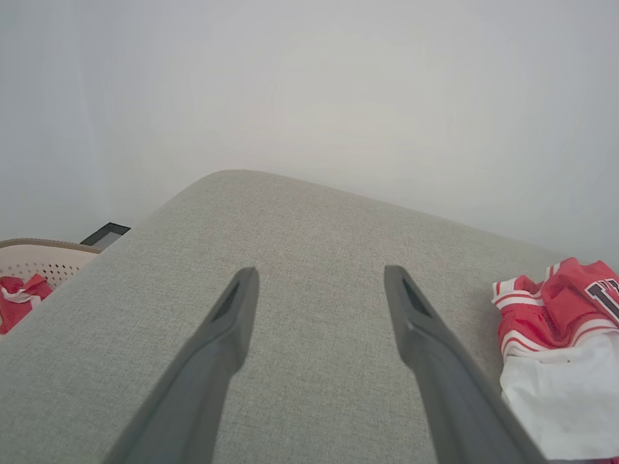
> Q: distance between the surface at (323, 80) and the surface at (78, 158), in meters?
0.555
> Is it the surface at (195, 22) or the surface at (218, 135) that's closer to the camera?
surface at (195, 22)
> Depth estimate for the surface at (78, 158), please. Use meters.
0.693
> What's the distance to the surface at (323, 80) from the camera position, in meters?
0.542
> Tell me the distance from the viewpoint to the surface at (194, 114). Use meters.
0.623
